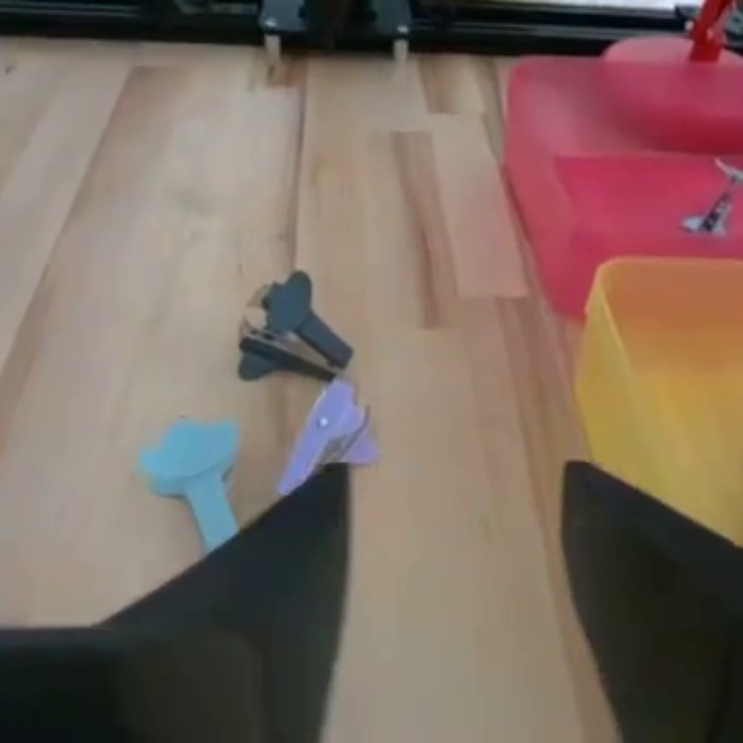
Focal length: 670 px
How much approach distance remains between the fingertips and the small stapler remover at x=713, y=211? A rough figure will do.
Something like 36 centimeters.
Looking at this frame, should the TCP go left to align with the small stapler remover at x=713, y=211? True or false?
False.
